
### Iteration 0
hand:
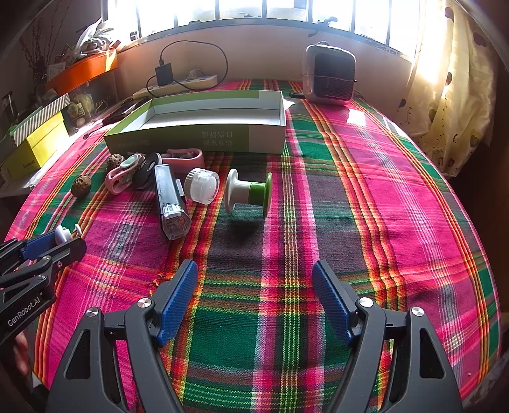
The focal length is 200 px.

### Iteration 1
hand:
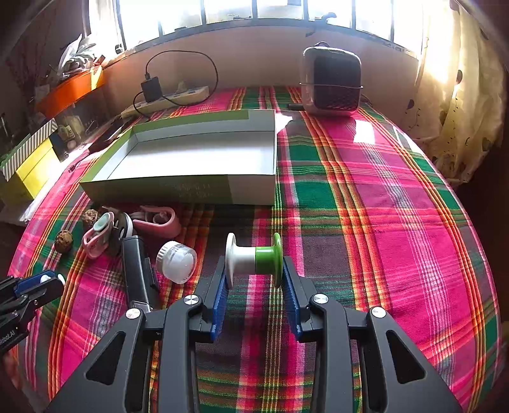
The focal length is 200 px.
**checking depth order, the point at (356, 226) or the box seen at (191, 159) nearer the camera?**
The point at (356, 226), by the look of it.

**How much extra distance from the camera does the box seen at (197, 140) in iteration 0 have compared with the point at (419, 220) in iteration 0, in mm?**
Something like 54 mm.

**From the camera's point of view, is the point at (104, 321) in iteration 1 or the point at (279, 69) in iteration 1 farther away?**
The point at (279, 69) in iteration 1, by depth.

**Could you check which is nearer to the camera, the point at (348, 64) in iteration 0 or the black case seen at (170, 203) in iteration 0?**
That would be the black case seen at (170, 203) in iteration 0.

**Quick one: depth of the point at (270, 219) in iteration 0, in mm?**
Roughly 150 mm from the viewpoint.

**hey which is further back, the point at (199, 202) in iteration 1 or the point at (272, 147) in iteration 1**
the point at (272, 147) in iteration 1

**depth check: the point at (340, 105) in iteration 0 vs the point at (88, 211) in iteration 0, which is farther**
The point at (340, 105) in iteration 0 is the farther one.

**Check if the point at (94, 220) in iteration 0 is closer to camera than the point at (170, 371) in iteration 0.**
nope

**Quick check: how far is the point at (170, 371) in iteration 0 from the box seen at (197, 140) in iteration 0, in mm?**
Around 211 mm.

